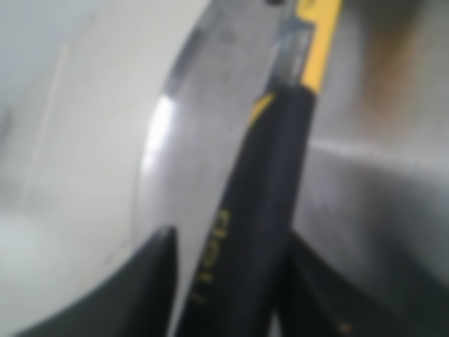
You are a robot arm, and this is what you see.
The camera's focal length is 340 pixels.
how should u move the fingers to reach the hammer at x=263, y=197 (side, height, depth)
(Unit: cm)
right 0.9 cm, up 3.1 cm and back 1.9 cm
